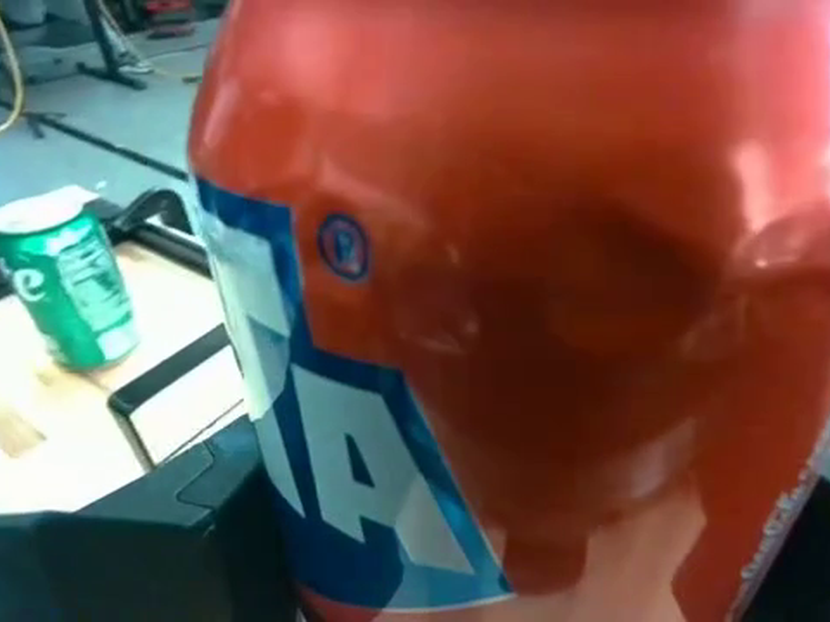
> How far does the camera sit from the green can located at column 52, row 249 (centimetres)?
37.6 centimetres
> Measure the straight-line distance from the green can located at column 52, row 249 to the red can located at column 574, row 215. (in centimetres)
43.5 centimetres
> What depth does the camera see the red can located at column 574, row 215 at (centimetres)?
4.8 centimetres
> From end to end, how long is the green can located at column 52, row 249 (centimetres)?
11.8 centimetres
